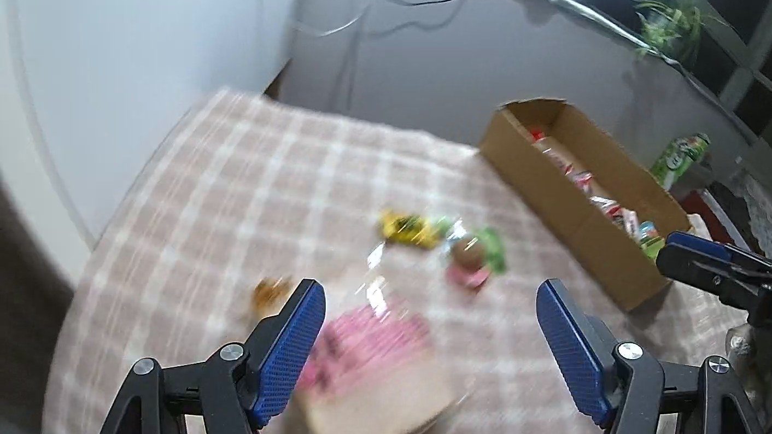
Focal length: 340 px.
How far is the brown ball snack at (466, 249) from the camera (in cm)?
26.4
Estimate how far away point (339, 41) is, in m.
0.659
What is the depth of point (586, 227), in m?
0.292
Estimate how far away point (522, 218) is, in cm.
32.8
